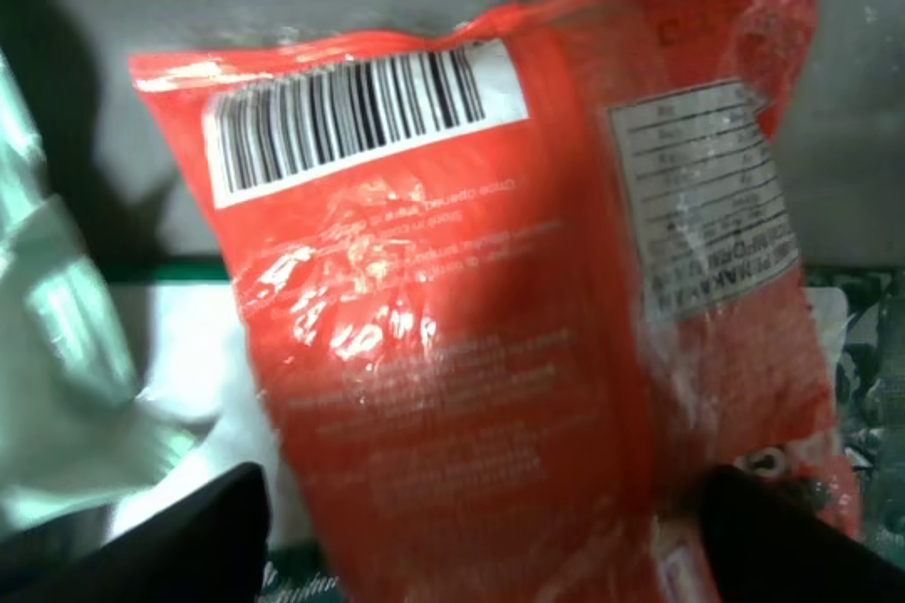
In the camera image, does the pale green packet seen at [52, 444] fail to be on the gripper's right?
Yes
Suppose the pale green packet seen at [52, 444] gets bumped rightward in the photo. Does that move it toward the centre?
Yes
